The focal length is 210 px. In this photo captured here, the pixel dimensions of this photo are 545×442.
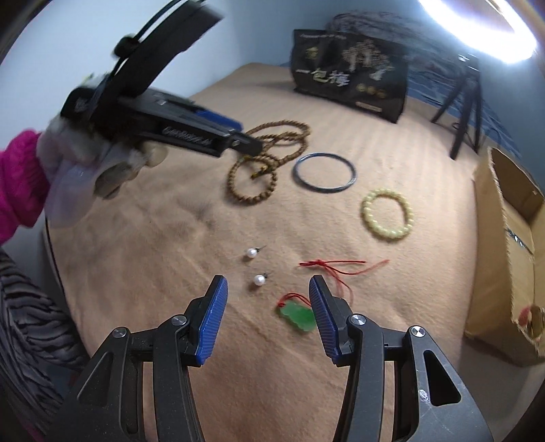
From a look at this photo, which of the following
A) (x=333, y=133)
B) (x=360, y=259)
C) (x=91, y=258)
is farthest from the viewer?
(x=333, y=133)

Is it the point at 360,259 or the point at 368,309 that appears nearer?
the point at 368,309

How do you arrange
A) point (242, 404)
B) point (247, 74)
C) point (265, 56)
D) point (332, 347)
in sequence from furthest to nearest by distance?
point (265, 56), point (247, 74), point (242, 404), point (332, 347)

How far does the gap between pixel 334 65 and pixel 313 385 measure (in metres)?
0.45

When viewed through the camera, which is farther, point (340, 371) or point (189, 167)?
point (189, 167)

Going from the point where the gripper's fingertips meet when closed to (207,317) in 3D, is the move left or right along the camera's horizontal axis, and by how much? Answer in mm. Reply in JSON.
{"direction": "left", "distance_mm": 27}

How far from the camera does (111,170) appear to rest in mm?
131

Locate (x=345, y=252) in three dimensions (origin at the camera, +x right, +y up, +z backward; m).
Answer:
(0.065, -0.022, -0.167)

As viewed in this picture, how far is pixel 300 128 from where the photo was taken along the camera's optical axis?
285mm

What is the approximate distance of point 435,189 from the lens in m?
0.20

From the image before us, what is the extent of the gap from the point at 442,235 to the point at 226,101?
438 mm

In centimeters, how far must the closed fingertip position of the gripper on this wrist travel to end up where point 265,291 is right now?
3.4

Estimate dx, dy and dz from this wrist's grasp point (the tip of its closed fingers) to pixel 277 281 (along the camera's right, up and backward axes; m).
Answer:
(0.006, -0.008, -0.033)

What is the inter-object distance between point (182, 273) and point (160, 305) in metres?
0.04

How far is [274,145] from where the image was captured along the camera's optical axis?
26.5cm

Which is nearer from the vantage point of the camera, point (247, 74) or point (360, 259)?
point (360, 259)

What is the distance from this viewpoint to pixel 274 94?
14.93 inches

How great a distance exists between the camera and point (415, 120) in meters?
0.30

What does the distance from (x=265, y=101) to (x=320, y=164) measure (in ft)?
0.71

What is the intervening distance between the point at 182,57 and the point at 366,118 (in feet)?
1.50

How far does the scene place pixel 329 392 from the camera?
0.354 ft

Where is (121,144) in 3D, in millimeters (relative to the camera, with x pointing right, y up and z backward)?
(-107, 60, -117)

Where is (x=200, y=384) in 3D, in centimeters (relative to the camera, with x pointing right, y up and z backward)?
(-5.1, -12.0, -12.0)

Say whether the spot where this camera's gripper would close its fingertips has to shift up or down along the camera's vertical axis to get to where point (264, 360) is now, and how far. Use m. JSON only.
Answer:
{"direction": "down", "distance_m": 0.060}

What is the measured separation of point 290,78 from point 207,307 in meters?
0.56

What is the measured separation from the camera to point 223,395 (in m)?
0.11

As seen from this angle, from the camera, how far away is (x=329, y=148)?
25.0 cm
